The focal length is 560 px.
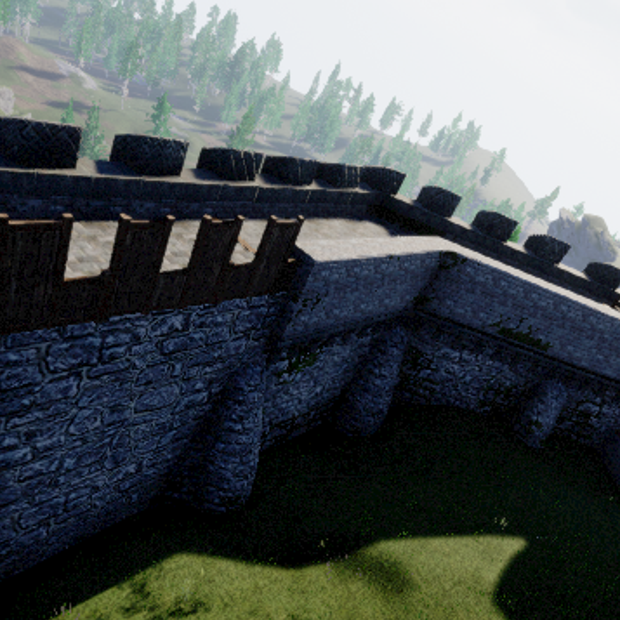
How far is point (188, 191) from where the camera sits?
52.1 feet

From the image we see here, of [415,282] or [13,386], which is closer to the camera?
[13,386]

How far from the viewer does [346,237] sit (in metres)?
20.7

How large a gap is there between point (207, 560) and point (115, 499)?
322 centimetres

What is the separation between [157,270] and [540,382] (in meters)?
19.6

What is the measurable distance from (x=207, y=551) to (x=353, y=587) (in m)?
4.57

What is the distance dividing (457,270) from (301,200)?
652 cm

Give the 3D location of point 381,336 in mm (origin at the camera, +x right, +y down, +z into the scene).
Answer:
(2892, 1136, 22513)

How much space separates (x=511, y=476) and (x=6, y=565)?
60.8ft

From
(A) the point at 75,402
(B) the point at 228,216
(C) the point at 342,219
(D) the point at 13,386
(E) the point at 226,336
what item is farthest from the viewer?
(C) the point at 342,219

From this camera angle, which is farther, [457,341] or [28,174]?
[457,341]

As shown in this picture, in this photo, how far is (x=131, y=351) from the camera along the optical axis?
486 inches

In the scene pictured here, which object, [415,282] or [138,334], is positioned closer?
[138,334]

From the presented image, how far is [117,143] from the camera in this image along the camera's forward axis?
15.1 metres

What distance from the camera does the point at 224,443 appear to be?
1654cm

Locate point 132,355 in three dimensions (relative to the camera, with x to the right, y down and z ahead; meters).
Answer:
(-3.94, 1.06, 12.45)

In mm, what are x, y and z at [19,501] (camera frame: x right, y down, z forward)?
(-6675, 4420, 12471)

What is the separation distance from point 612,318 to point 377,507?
12691 mm

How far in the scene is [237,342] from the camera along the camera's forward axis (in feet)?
50.1

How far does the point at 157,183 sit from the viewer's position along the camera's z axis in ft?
49.1

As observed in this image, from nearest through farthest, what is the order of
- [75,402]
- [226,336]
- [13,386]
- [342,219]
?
[13,386], [75,402], [226,336], [342,219]

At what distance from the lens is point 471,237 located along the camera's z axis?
2523 centimetres

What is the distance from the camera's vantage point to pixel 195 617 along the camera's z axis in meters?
13.7
